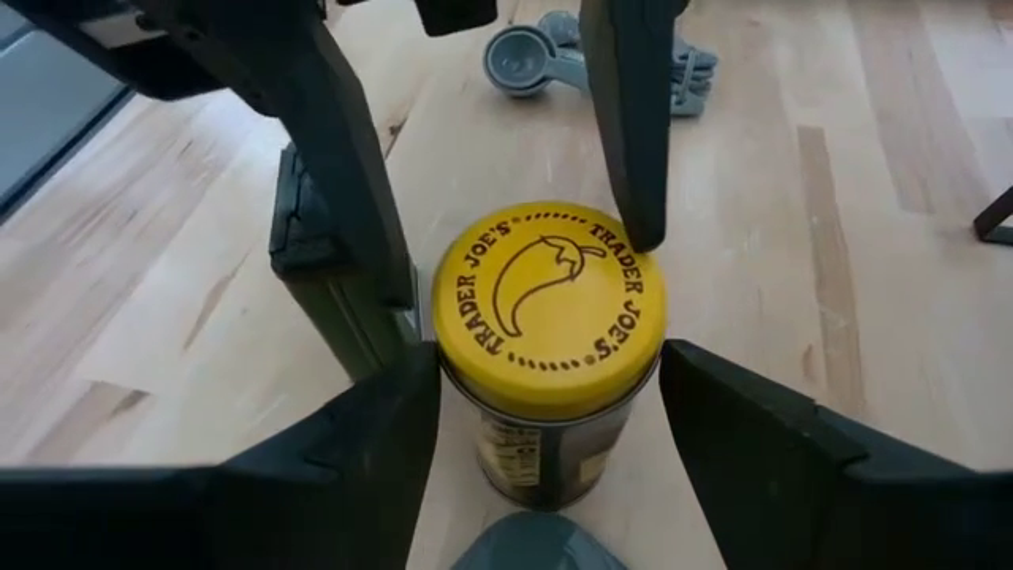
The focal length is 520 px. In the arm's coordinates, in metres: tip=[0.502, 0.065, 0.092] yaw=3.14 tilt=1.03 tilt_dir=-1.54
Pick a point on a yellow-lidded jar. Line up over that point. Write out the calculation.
Yellow-lidded jar: at (546, 287)
Spot straight below the gripper: (555, 373)
Error right in the image ≈ -0.001 m
Error up in the image ≈ 0.008 m
Image right, in the arm's axes = (cos(yaw), sin(yaw)) = (cos(3.14), sin(3.14)) = (-1.000, 0.002)
Image up, in the arm's axes = (-sin(yaw), cos(yaw)) = (-0.002, -1.000)
Move = error right · image right + error up · image up = -0.001 · (-1.000, 0.002) + 0.008 · (-0.002, -1.000) = (0.001, -0.008) m
Target = tip + move = (0.502, 0.065) + (0.001, -0.008) = (0.503, 0.057) m
Length of the move = √(0.001² + (-0.008)²) = 0.008 m
Lined up before the move (within 0.02 m)? 0.008 < 0.02, so yes
